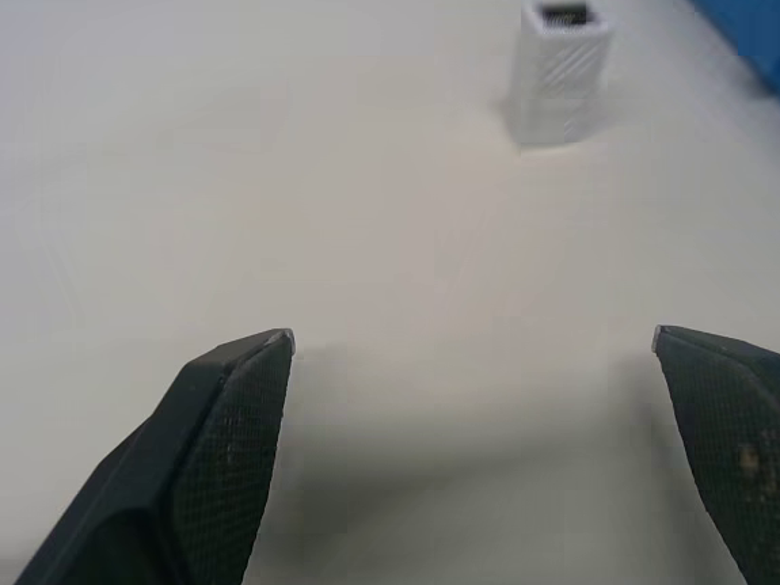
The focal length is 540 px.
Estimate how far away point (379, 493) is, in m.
0.098
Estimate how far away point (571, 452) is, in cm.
10.3
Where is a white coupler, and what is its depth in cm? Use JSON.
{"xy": [556, 53], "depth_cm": 14.0}
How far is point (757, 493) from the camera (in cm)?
7.0
